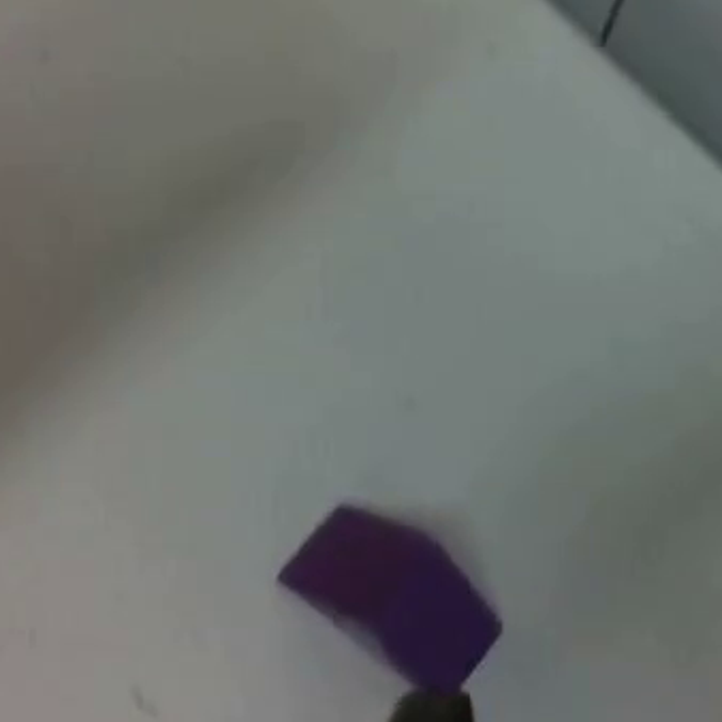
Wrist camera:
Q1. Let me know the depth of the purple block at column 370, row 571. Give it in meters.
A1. 0.339 m

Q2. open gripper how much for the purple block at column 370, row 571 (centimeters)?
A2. 2.9 cm

